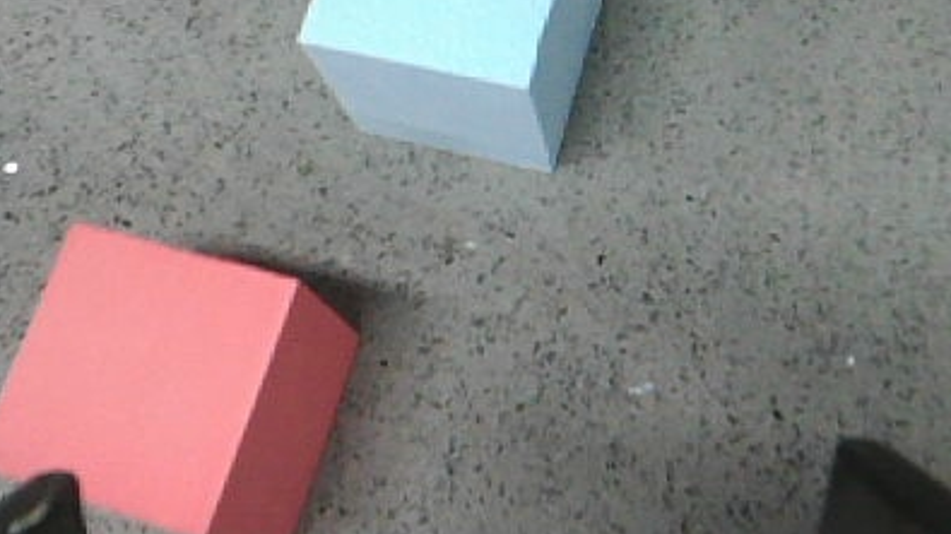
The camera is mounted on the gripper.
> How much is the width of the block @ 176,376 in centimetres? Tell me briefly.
Probably around 8.1 cm.
